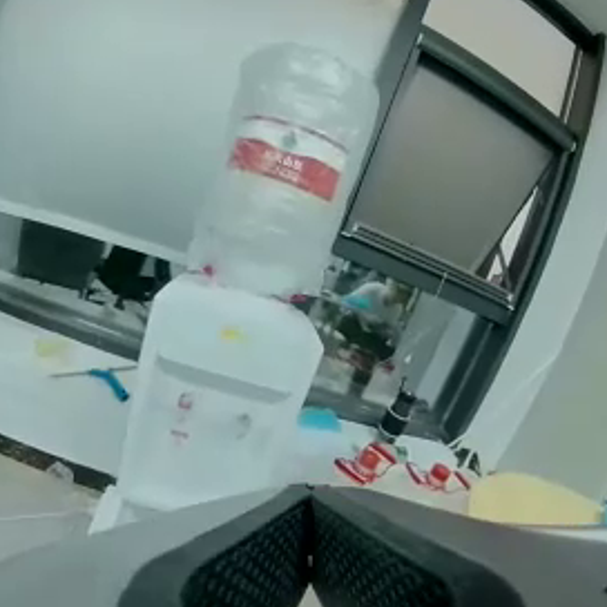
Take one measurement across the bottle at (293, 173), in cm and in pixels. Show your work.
Physical size: about 22.2 cm
Endpoints: (227, 155), (350, 190)
Size in the image = sqrt((350 - 227)^2 + (190 - 155)^2) = 128 px
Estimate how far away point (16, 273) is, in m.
1.222
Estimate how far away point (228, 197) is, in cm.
54.2
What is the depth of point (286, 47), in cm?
47.7
